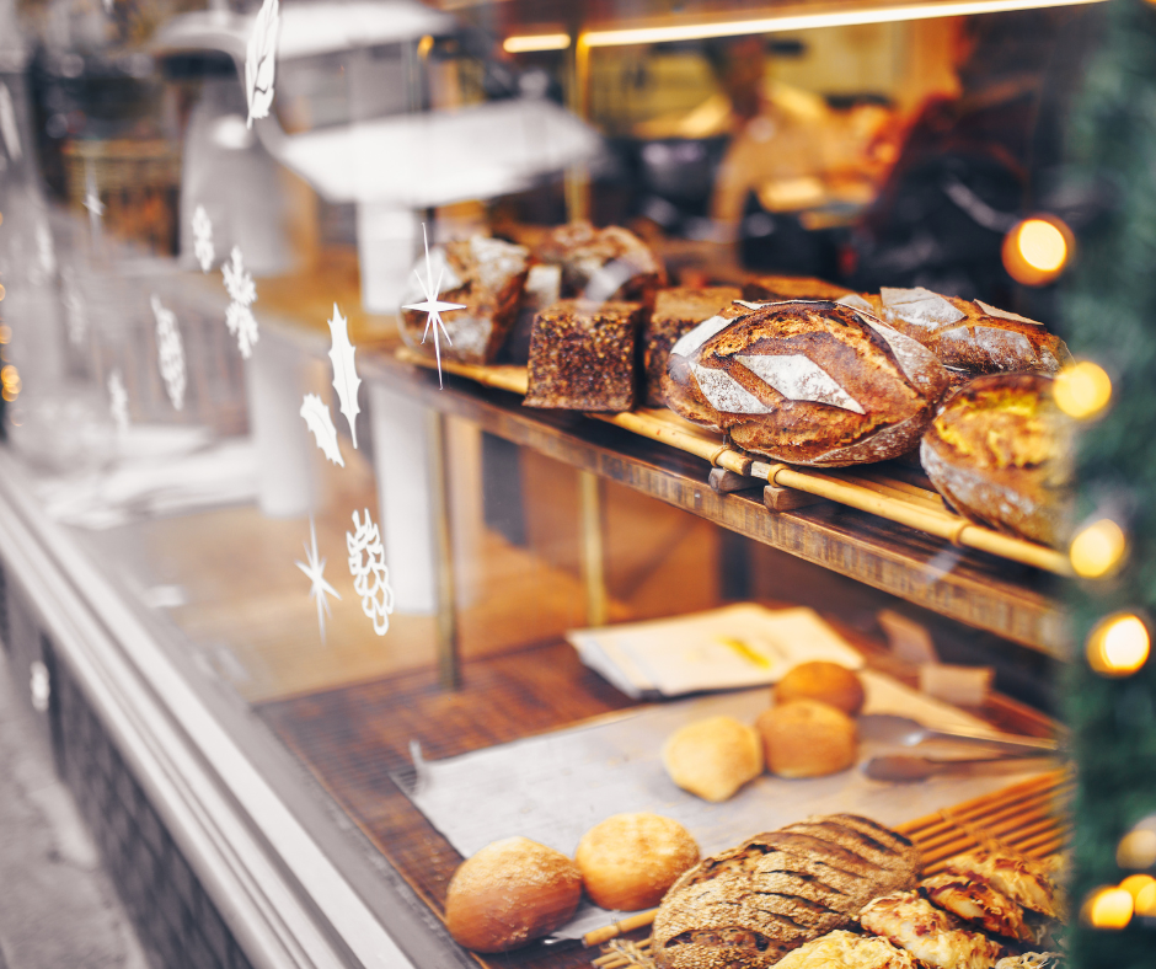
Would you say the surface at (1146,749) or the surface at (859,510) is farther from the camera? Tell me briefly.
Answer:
I think the surface at (859,510).
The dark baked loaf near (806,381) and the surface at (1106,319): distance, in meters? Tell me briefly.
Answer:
The distance is about 0.44m.
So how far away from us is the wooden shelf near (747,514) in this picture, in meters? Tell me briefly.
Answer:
Approximately 1.46m.
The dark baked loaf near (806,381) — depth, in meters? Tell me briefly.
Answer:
The depth is 1.41m.
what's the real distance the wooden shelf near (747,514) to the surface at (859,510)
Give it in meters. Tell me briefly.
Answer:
Around 0.13m, point to point.
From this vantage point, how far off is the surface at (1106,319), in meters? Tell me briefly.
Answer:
Roughly 1.00m.
